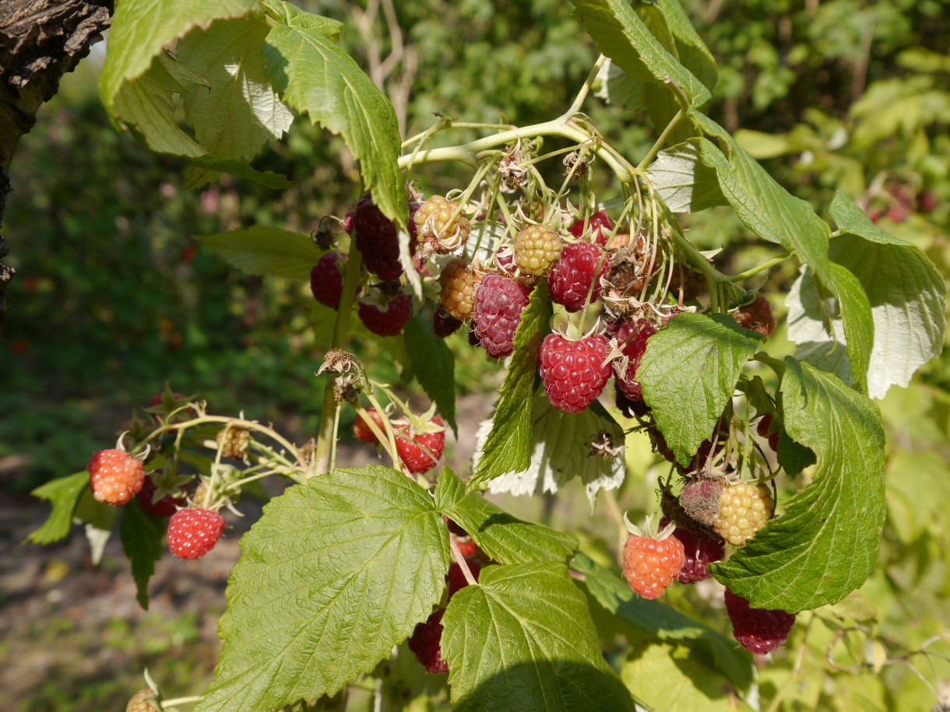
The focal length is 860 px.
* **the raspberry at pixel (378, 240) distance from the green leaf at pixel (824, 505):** 12.8 centimetres
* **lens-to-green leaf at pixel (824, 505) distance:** 20.1 centimetres
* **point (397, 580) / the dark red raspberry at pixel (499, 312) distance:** 7.2 centimetres
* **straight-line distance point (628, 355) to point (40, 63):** 16.6 centimetres
